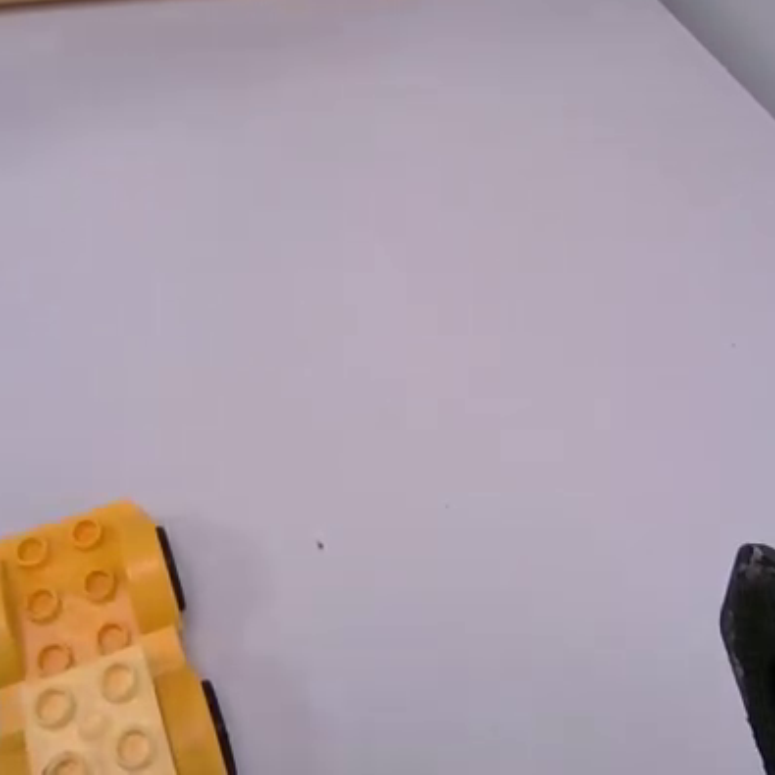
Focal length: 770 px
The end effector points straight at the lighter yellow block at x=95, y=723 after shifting 6.2 centimetres to the left and 9.7 centimetres down.
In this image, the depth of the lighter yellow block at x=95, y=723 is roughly 18.5 centimetres.
